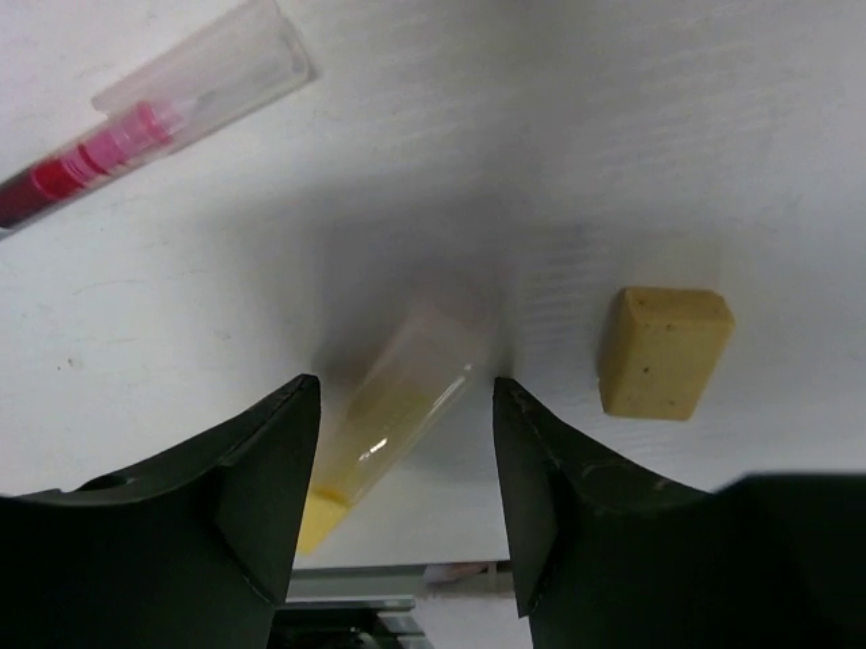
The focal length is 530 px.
Q: To separate the tan eraser from the gripper, is it good advice to move the tan eraser toward the camera image's left?
A: No
Q: Poking the tan eraser so it moves toward the image's vertical centre line: right or left side?
A: Right
